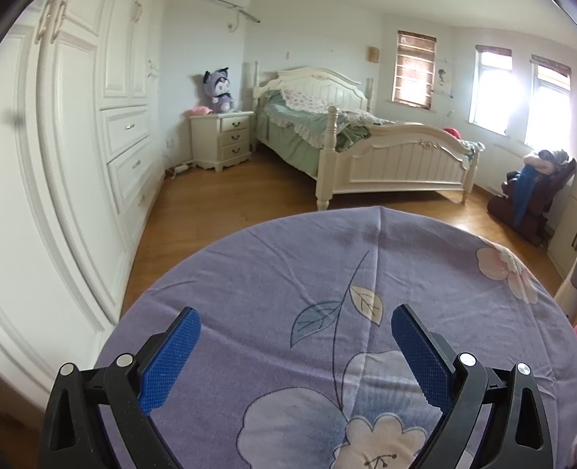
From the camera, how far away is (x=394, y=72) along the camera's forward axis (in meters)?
2.864

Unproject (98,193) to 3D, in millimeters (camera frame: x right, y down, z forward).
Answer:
(-687, -157, 649)

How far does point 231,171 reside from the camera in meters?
2.277

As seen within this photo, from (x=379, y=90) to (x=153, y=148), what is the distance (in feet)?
11.114

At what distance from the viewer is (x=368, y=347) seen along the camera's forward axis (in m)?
0.165

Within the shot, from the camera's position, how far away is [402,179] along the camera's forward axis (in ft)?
5.374

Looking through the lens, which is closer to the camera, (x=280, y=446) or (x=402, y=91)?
(x=280, y=446)

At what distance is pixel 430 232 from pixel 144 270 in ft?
3.887

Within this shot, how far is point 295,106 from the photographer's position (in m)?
2.574

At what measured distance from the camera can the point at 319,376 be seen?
5.74 inches

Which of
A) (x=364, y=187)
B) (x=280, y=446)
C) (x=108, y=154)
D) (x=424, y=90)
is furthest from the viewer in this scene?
(x=424, y=90)

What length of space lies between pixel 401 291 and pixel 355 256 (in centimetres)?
6.7

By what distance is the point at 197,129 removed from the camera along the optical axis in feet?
7.074

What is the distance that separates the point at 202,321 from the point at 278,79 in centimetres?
326.4

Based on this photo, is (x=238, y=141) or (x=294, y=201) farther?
(x=238, y=141)

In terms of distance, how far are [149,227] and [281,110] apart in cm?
171.9

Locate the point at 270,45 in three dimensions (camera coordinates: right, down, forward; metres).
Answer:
(-0.253, -2.506, 2.407)

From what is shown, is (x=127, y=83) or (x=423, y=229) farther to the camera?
(x=127, y=83)

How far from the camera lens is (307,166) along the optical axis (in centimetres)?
159.1

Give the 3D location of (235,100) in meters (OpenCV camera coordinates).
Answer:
(-0.666, -1.672, 2.578)

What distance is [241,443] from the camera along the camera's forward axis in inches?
3.93

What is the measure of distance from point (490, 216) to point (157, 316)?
9.174ft

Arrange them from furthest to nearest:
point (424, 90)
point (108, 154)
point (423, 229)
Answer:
point (424, 90) > point (108, 154) > point (423, 229)
